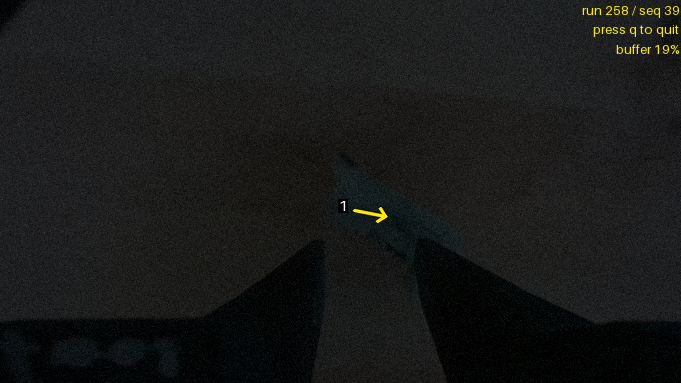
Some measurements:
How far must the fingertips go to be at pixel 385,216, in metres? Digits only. 0.013
